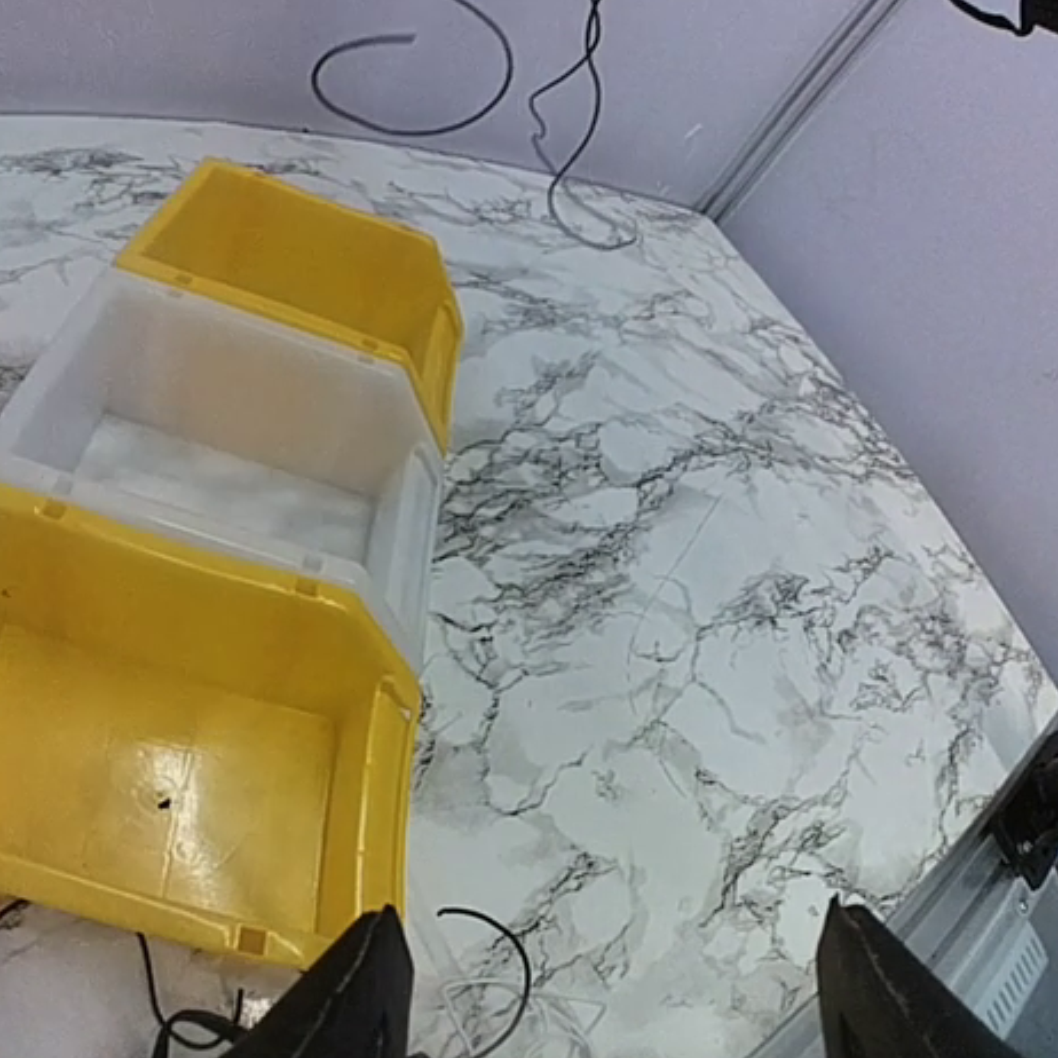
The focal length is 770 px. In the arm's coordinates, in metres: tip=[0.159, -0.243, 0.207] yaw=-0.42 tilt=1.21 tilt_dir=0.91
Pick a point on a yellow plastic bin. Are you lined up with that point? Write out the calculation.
Yellow plastic bin: pixel (131, 729)
Going straight down, the gripper lands at: (312, 1020)
Gap right in the picture ~ -0.086 m
Gap up in the picture ~ 0.089 m
Picture right, in the arm's axes = (cos(yaw), sin(yaw)) = (cos(-0.42), sin(-0.42)) = (0.913, -0.408)
Picture up, in the arm's axes = (-sin(yaw), cos(yaw)) = (0.408, 0.913)
Move = gap right * picture right + gap up * picture up = -0.086 * (0.913, -0.408) + 0.089 * (0.408, 0.913) = (-0.042, 0.116) m
New position = tip + move = (0.159, -0.243) + (-0.042, 0.116) = (0.117, -0.127) m
Length of the move = sqrt((-0.042)**2 + 0.116**2) = 0.123 m
Lined up (within 0.02 m)? 0.123 >= 0.02, so no
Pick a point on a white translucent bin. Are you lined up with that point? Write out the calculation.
White translucent bin: pixel (198, 420)
Going straight down, the gripper lands at: (312, 1020)
Gap right in the picture ~ -0.109 m
Gap up in the picture ~ 0.235 m
Picture right, in the arm's axes = (cos(yaw), sin(yaw)) = (cos(-0.42), sin(-0.42)) = (0.913, -0.408)
Picture up, in the arm's axes = (-sin(yaw), cos(yaw)) = (0.408, 0.913)
Move = gap right * picture right + gap up * picture up = -0.109 * (0.913, -0.408) + 0.235 * (0.408, 0.913) = (-0.004, 0.259) m
New position = tip + move = (0.159, -0.243) + (-0.004, 0.259) = (0.155, 0.016) m
Length of the move = sqrt((-0.004)**2 + 0.259**2) = 0.259 m
Lined up (within 0.02 m)? 0.259 >= 0.02, so no
